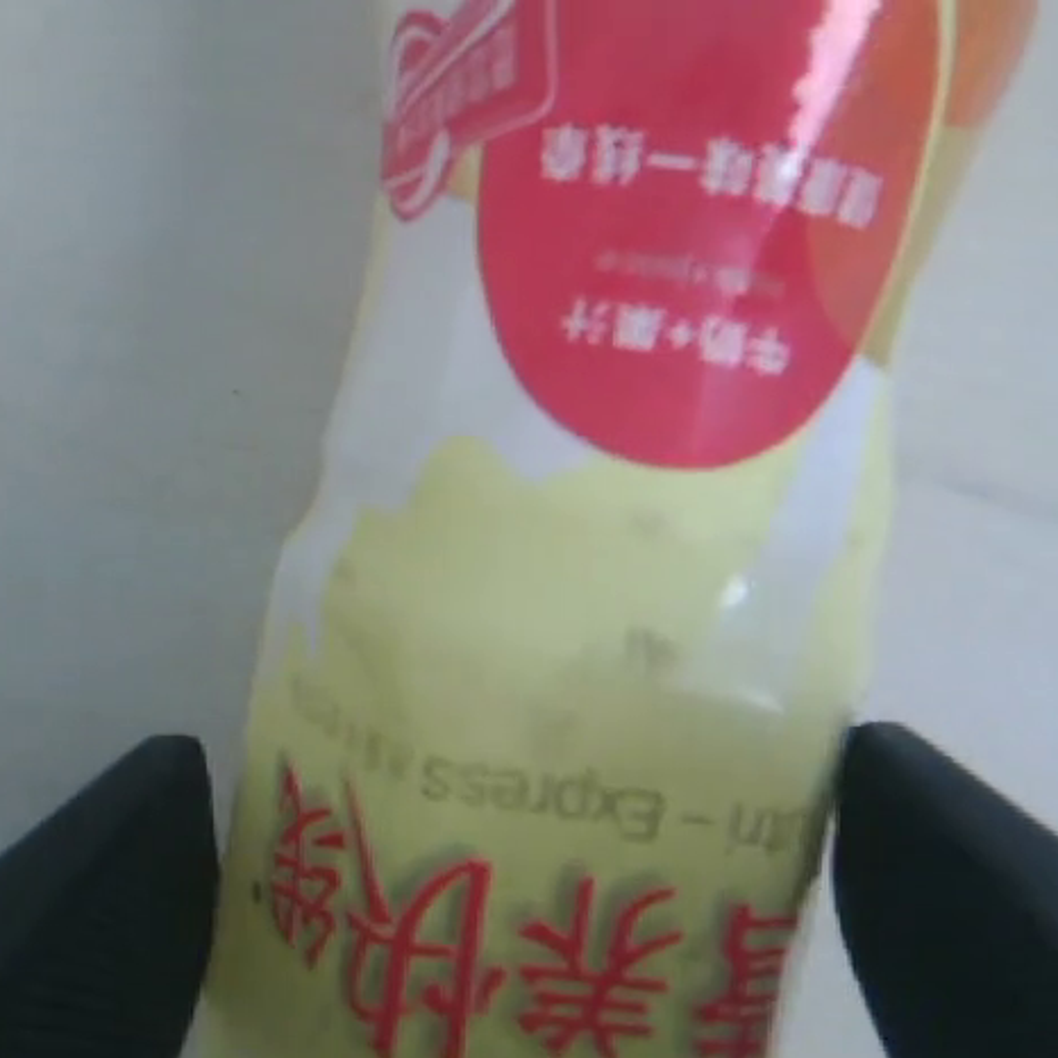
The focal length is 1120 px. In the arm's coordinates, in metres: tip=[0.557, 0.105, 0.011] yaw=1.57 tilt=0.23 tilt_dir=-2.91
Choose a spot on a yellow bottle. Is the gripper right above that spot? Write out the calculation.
Yellow bottle: pixel (607, 634)
Spot straight below the gripper: (526, 817)
Offset right in the picture ≈ 0.006 m
Offset up in the picture ≈ 0.028 m
Picture right, in the arm's axes = (cos(yaw), sin(yaw)) = (cos(1.57), sin(1.57)) = (0.001, 1.000)
Picture up, in the arm's axes = (-sin(yaw), cos(yaw)) = (-1.000, 0.001)
Move = offset right * picture right + offset up * picture up = 0.006 * (0.001, 1.000) + 0.028 * (-1.000, 0.001) = (-0.028, 0.006) m
New position = tip + move = (0.557, 0.105) + (-0.028, 0.006) = (0.529, 0.111) m
Length of the move = sqrt((-0.028)^2 + 0.006^2) = 0.029 m
Lined up (within 0.02 m)? 0.029 >= 0.02, so no
